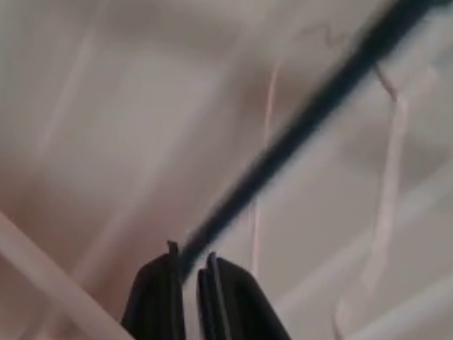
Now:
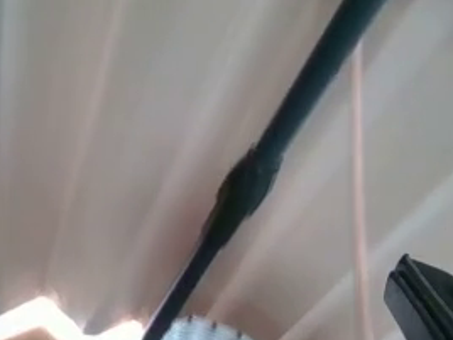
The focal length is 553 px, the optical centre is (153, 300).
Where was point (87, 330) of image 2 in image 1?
out of view
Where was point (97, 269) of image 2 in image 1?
[16, 298]
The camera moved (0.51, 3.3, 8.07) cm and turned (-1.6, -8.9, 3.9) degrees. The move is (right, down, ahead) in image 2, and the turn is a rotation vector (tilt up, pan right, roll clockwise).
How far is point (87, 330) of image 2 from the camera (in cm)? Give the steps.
In image 1: out of view, so can't triangulate
Depth ≈ 114.2 cm
